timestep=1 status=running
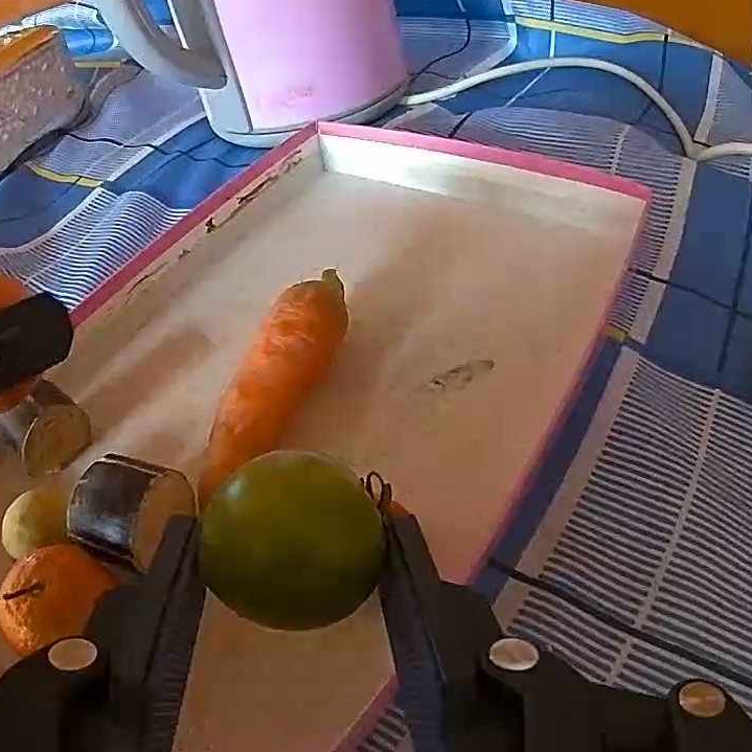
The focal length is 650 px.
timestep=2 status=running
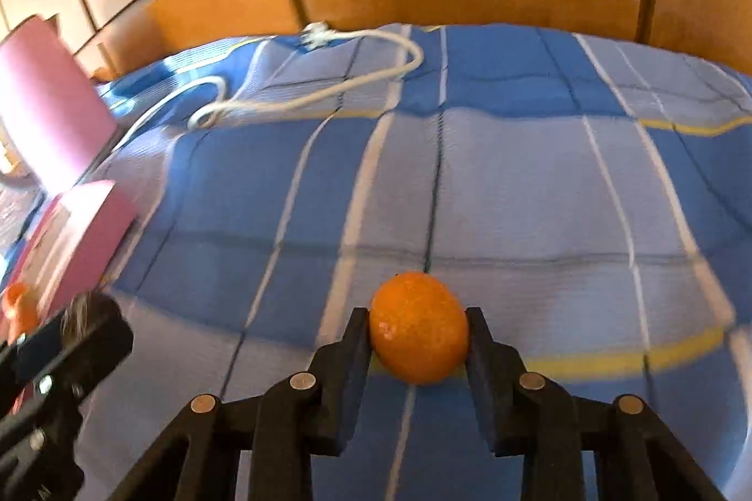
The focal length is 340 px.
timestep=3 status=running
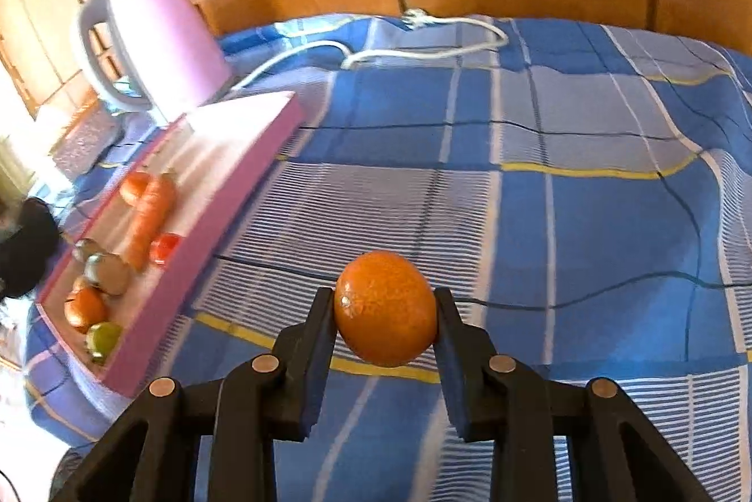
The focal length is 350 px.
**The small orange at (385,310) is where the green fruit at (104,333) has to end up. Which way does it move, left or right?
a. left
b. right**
b

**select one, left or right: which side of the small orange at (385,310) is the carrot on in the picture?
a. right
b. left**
b

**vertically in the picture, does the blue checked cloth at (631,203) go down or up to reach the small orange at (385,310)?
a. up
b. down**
b

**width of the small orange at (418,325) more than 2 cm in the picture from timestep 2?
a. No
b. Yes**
b

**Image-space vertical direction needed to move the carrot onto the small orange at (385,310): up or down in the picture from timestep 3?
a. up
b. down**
b

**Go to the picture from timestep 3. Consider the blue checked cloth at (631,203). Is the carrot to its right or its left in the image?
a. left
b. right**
a

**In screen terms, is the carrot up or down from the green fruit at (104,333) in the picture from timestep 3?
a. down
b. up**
b

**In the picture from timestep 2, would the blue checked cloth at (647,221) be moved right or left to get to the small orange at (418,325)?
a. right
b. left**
b

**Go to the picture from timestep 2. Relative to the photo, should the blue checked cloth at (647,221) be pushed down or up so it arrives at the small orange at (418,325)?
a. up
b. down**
b

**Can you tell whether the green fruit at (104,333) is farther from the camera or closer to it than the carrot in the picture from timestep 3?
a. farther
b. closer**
b

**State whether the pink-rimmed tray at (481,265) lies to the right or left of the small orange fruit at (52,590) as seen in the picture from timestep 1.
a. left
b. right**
b

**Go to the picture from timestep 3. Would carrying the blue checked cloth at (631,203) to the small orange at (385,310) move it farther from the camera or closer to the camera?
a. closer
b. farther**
a

